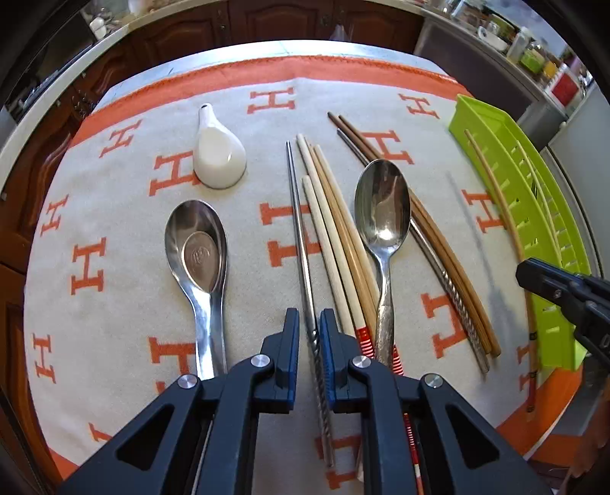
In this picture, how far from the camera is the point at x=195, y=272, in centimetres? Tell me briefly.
The distance between the lens and the point at x=195, y=272 is 12.5 centimetres.
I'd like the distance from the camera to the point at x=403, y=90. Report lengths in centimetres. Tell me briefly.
The camera sees the point at x=403, y=90 at a depth of 22.4 centimetres.
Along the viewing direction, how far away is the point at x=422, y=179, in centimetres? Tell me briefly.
The point at x=422, y=179 lies at roughly 17.0 centimetres from the camera.
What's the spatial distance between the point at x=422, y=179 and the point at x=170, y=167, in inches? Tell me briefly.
Measured point to point, the point at x=422, y=179 and the point at x=170, y=167 are 8.2 inches apart.
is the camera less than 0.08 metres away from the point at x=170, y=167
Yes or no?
No
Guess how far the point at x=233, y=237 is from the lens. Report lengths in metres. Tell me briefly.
The estimated depth of the point at x=233, y=237 from the camera is 0.142 metres.
